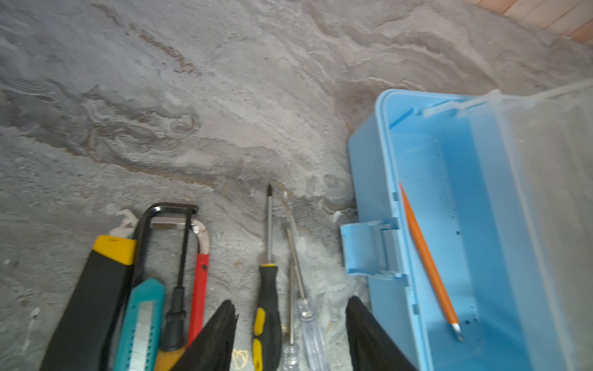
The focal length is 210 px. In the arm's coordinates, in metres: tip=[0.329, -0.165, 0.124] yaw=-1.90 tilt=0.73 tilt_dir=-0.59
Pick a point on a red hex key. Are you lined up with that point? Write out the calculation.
Red hex key: pixel (198, 289)
Spot straight below the gripper: (263, 279)
Error right in the image ≈ -0.055 m
Error up in the image ≈ -0.007 m
Image right, in the arm's axes = (cos(yaw), sin(yaw)) = (cos(-1.90), sin(-1.90)) = (-0.323, -0.946)
Image up, in the arm's axes = (-sin(yaw), cos(yaw)) = (0.946, -0.323)
Move = error right · image right + error up · image up = -0.055 · (-0.323, -0.946) + (-0.007) · (0.946, -0.323) = (0.011, 0.054) m
New position = tip + move = (0.329, -0.165) + (0.011, 0.054) = (0.340, -0.111) m
Length of the move = √(0.011² + 0.054²) = 0.055 m
Lined up (within 0.02 m)? 0.055 ≥ 0.02, so no
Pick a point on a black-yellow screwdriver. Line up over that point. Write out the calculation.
Black-yellow screwdriver: pixel (268, 308)
Spot straight below the gripper: (263, 279)
Error right in the image ≈ 0.004 m
Error up in the image ≈ -0.022 m
Image right, in the arm's axes = (cos(yaw), sin(yaw)) = (cos(-1.90), sin(-1.90)) = (-0.323, -0.946)
Image up, in the arm's axes = (-sin(yaw), cos(yaw)) = (0.946, -0.323)
Move = error right · image right + error up · image up = 0.004 · (-0.323, -0.946) + (-0.022) · (0.946, -0.323) = (-0.022, 0.003) m
New position = tip + move = (0.329, -0.165) + (-0.022, 0.003) = (0.307, -0.162) m
Length of the move = √((-0.022)² + 0.003²) = 0.022 m
Lined up before moving (within 0.02 m)? 0.022 ≥ 0.02, so no
